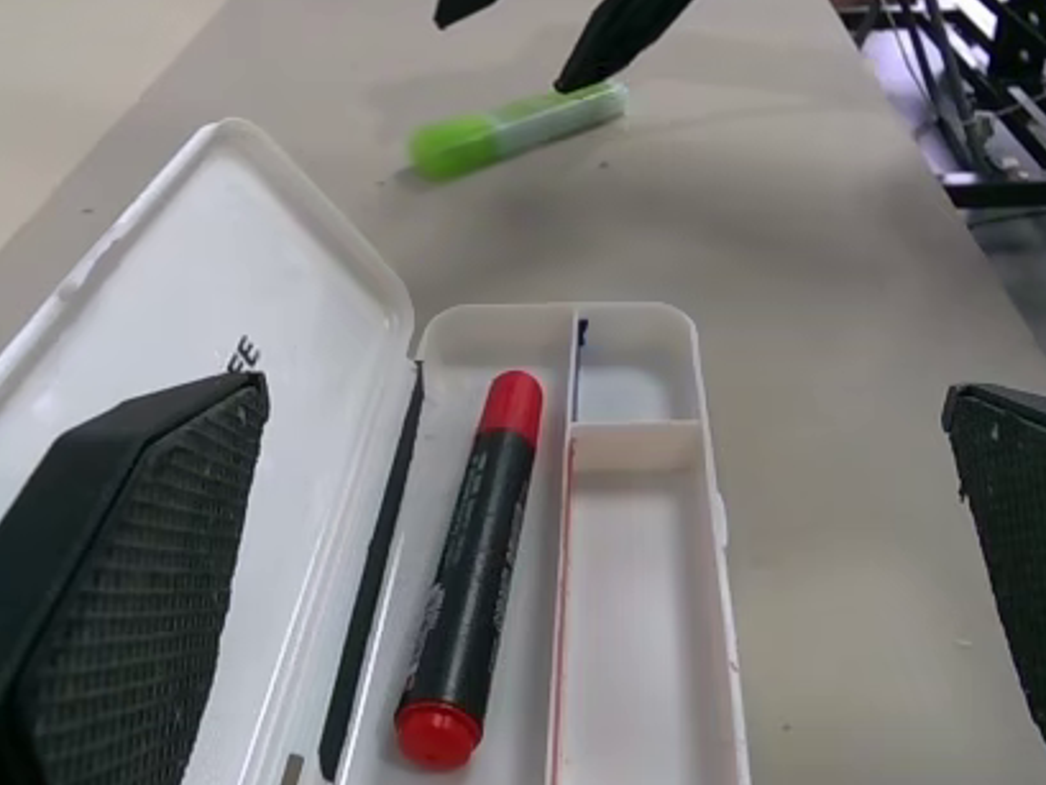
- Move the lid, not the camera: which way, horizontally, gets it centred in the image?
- right
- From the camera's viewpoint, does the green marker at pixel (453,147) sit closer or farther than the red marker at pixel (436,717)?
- farther
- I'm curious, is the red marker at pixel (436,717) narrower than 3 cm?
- yes
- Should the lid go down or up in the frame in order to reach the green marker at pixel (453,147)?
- up
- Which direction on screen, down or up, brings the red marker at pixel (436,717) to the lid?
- up
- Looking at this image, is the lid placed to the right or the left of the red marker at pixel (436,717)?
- left
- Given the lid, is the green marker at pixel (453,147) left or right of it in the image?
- right
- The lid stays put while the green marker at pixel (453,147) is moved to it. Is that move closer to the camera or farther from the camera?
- closer
